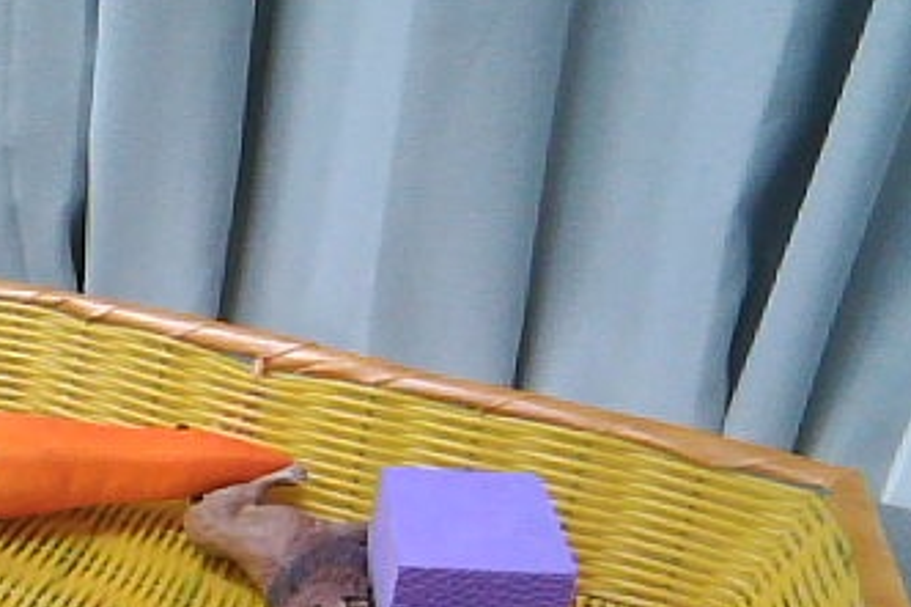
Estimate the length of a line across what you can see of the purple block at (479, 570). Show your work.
Physical size: about 7.0 cm
Edge pixels: (369, 552), (575, 586)
Size in pixels = sqrt((575 - 369)^2 + (586 - 552)^2) = 209 px
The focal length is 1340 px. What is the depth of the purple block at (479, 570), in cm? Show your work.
Distance from the camera = focal length * physical size / size in pixels = 1340 * 7.0 / 209 = 44.9 cm
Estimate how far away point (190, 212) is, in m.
0.693
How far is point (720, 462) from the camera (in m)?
0.511
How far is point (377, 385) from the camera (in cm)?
53.9
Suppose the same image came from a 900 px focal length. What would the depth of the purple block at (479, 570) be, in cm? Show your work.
Distance from the camera = focal length * physical size / size in pixels = 900 * 7.0 / 209 = 30.1 cm
